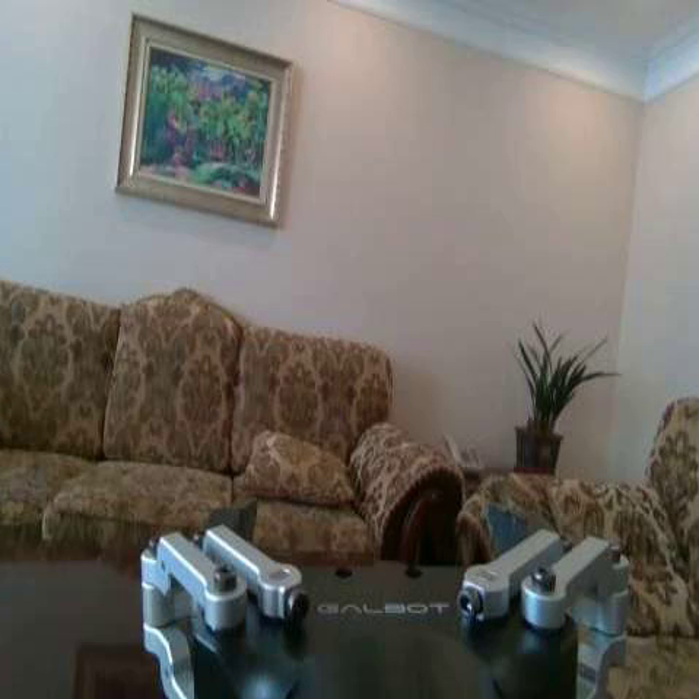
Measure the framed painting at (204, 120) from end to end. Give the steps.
True size ≈ 78.1 cm
Endpoints: (125, 113), (286, 128)
Apparent size = sqrt((286 - 125)^2 + (128 - 113)^2) = 162 px
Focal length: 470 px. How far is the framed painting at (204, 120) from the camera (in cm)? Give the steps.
Depth = focal length * true size / apparent size = 470 * 78.1 / 162 = 226.6 cm
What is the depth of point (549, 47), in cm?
279.8
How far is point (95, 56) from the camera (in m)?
2.263
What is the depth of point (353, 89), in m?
2.546
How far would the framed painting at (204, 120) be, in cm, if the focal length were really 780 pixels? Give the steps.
Depth = focal length * true size / apparent size = 780 * 78.1 / 162 = 376.0 cm
